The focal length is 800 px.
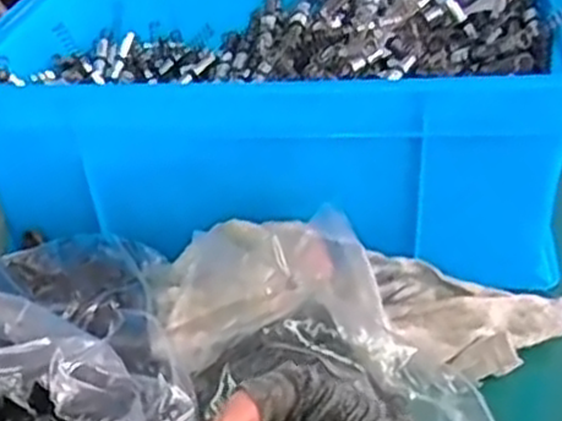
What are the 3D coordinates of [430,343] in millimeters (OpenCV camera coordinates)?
(93, 83, 504)

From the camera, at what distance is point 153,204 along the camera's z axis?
0.59 meters

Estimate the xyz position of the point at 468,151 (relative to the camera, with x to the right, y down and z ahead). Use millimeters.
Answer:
(117, -36, 523)

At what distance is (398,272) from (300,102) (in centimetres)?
13.2

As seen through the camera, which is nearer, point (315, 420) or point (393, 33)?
point (315, 420)

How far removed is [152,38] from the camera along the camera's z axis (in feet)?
2.53

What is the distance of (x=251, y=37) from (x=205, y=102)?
0.405ft

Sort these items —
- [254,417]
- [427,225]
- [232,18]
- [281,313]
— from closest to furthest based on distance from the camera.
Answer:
[254,417], [281,313], [427,225], [232,18]

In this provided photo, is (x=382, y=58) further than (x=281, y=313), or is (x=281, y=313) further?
(x=382, y=58)

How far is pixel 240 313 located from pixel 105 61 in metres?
0.30

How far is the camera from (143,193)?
585mm

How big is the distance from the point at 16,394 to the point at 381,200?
29.1 centimetres

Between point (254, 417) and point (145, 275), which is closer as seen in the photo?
point (254, 417)

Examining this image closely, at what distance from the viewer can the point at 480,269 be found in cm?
56.8

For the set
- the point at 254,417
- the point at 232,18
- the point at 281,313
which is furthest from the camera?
the point at 232,18

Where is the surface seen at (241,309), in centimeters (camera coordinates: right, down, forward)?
(-2.5, 6.4, 51.9)

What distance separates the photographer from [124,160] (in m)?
0.57

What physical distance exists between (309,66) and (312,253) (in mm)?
133

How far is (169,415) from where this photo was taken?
0.42 meters

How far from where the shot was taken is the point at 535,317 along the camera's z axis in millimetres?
530

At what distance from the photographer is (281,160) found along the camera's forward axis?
0.56 m

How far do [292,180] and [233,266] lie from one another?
0.08m

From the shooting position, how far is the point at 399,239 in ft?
1.86
